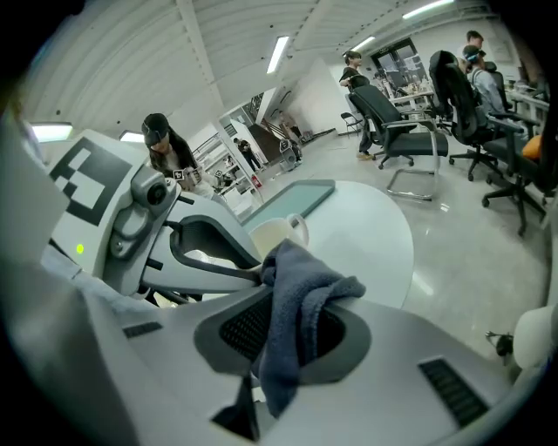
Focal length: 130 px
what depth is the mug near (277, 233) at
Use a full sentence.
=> The mug near (277, 233) appears at a camera distance of 172 mm.
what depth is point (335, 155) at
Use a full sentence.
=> Point (335, 155) appears at a camera distance of 2708 mm.
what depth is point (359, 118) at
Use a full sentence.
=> Point (359, 118) appears at a camera distance of 3054 mm.
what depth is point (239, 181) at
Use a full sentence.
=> Point (239, 181) appears at a camera distance of 3745 mm.
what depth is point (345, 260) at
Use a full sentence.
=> Point (345, 260) appears at a camera distance of 176 mm.
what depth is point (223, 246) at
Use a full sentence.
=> Point (223, 246) appears at a camera distance of 122 mm.
